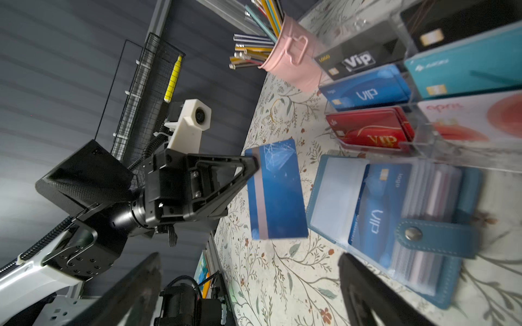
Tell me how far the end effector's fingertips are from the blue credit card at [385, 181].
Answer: About 157 millimeters straight-line.
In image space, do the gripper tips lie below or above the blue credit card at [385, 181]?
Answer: The gripper tips appear below the blue credit card at [385, 181] in the shot.
